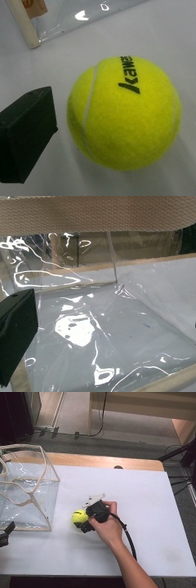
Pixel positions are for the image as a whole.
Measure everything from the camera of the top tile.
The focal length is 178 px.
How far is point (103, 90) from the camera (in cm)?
8.2
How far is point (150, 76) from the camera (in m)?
0.087
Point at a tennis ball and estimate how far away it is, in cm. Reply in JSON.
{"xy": [124, 112], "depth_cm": 7.8}
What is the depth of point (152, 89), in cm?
8.2
